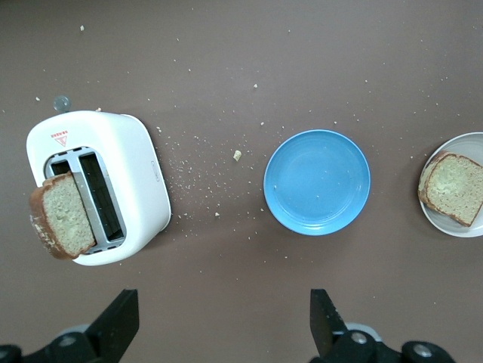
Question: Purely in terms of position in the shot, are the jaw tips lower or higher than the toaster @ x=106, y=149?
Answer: Lower

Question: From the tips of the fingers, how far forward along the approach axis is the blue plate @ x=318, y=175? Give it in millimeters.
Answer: 397 millimeters

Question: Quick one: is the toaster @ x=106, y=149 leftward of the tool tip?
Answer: Yes

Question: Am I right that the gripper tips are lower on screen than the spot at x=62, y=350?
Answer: No

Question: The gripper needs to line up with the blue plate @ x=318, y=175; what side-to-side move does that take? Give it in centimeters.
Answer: Right 15.0 centimeters

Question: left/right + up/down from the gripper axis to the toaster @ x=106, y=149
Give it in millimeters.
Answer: Left 178 millimeters; up 90 millimeters

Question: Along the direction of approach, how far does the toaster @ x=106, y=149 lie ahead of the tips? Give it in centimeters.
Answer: 24.3 centimeters

